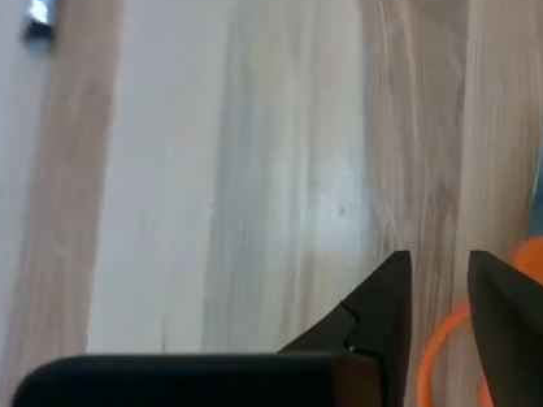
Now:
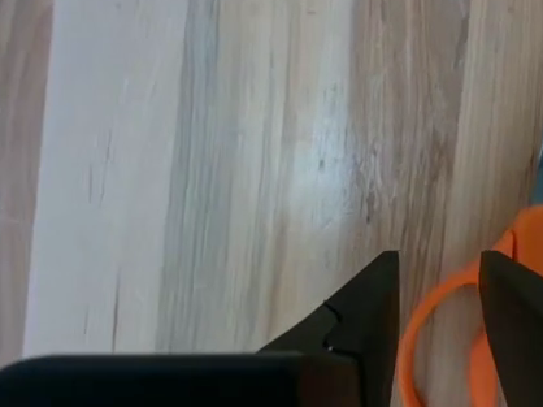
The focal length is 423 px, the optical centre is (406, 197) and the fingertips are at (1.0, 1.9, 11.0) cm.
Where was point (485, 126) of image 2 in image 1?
[484, 172]
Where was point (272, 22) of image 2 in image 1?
[295, 93]
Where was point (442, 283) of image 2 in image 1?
[453, 313]
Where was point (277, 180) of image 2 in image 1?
[304, 227]
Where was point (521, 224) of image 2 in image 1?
[521, 256]
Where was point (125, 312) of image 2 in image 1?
[172, 346]
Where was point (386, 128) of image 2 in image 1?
[398, 178]
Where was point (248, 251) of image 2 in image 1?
[280, 290]
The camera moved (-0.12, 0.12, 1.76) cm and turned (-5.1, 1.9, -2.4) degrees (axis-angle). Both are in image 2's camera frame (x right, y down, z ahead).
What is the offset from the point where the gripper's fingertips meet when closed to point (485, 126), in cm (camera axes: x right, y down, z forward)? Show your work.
Match in image 1: (484, 172)
Lens distortion: small
Corrected for the turn = (484, 172) rotated by (5.1, -1.9, 2.4) degrees = (472, 137)
Shift in x = 472 - 485 = -13 px
Pixels from centre = 472 - 406 = 66 px
Depth = (focal length * move right - pixels from centre * move ahead) / shift = (423 * (-0.12) - 66 * 1.76) / (-13) = (-50.76 - 116.16) / (-13) = -166.92 / (-13) = 12.8 cm
Right of the camera = (x - centre x) * depth / focal length = (485 - 406) * 12.8 / 423 = 2.4 cm
Down from the camera = (y - centre y) * depth / focal length = (126 - 197) * 12.8 / 423 = -2.1 cm
From the fingertips = (right, down, depth) - fingertips = (2.4, -2.1, 12.8) - (1.0, 1.9, 11.0) = (1.4, -4.0, 1.8) cm
If I closed now, would that point be between the fingertips? no
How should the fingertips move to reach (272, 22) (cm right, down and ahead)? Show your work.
Match in image 1: (295, 93)
Lens distortion: small
Corrected for the turn = (295, 93) rotated by (5.1, -1.9, 2.4) degrees = (282, 46)
Shift in y = 46 - 22 = 24 px
Pixels from centre = 46 - 197 = -151 px
Depth = (focal length * move down - pixels from centre * move ahead) / shift = (423 * 0.12 - (-151) * 1.76) / 24 = (50.76 - (-265.76)) / 24 = 316.52 / 24 = 13.2 cm
Right of the camera = (x - centre x) * depth / focal length = (272 - 406) * 13.2 / 423 = -4.2 cm
Down from the camera = (y - centre y) * depth / focal length = (22 - 197) * 13.2 / 423 = -5.5 cm
From the fingertips = (right, down, depth) - fingertips = (-4.2, -5.5, 13.2) - (1.0, 1.9, 11.0) = (-5.2, -7.4, 2.2) cm
If I closed now, would that point be between the fingertips? no
